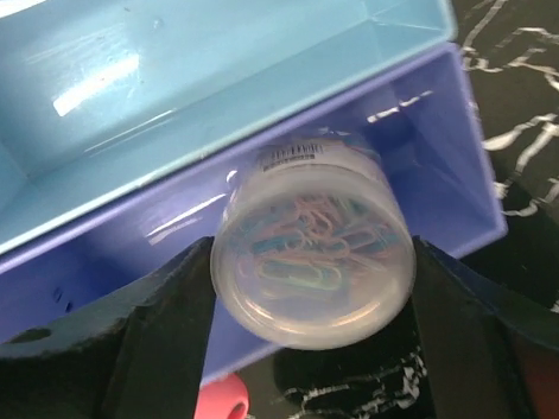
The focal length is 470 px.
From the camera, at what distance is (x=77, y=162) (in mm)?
199

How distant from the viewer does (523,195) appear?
0.242m

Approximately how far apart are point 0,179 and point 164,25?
85 mm

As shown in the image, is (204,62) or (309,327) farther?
(204,62)

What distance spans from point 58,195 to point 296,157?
0.082 metres

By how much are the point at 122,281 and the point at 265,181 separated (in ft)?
0.408

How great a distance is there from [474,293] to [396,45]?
0.083 metres

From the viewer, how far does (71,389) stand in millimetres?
66

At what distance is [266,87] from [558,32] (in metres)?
0.150

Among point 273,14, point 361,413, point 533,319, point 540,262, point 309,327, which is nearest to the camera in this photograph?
point 533,319

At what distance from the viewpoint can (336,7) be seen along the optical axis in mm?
188

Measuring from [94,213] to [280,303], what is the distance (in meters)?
0.060

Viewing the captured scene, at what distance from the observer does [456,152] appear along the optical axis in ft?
0.549

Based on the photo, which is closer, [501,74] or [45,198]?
[45,198]

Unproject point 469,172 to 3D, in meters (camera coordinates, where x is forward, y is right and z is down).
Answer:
(0.164, 0.069, -0.013)

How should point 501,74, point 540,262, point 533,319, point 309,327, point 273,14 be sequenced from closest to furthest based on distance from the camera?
1. point 533,319
2. point 309,327
3. point 273,14
4. point 501,74
5. point 540,262

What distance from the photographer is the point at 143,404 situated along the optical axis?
90 millimetres

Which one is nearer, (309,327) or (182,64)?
(309,327)

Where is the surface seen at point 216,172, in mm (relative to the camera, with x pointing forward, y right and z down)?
(210, -28, -17)

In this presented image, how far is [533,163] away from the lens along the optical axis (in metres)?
0.235

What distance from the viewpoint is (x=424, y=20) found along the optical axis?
0.143 m

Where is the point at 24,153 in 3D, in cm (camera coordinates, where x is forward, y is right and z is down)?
(19.6, -10.3, -2.3)

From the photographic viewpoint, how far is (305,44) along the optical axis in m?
0.193
